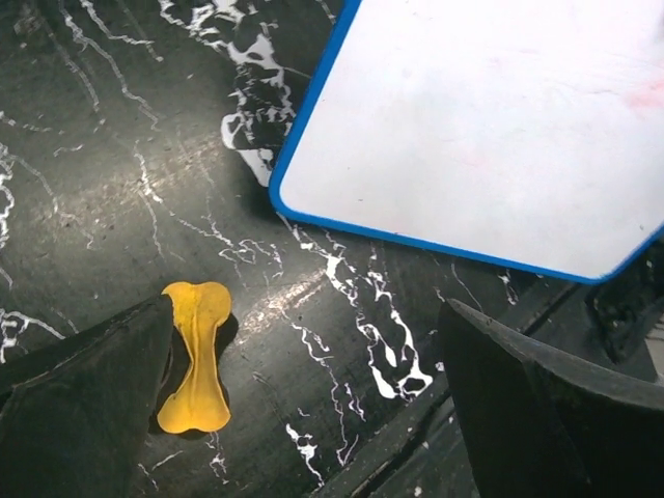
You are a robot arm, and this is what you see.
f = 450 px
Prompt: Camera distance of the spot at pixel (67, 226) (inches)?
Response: The estimated depth of the spot at pixel (67, 226) from the camera is 8.3 inches.

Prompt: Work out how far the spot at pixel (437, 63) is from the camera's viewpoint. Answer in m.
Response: From the viewpoint of this photo, the spot at pixel (437, 63) is 0.205 metres away.

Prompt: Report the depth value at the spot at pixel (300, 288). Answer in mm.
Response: The spot at pixel (300, 288) appears at a camera distance of 268 millimetres.

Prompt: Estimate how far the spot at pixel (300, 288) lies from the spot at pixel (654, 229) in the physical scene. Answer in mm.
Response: The straight-line distance between the spot at pixel (654, 229) and the spot at pixel (300, 288) is 263 millimetres.

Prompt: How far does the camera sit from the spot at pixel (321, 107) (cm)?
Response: The camera sees the spot at pixel (321, 107) at a depth of 20.5 centimetres.

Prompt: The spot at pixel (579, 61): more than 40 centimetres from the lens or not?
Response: nope

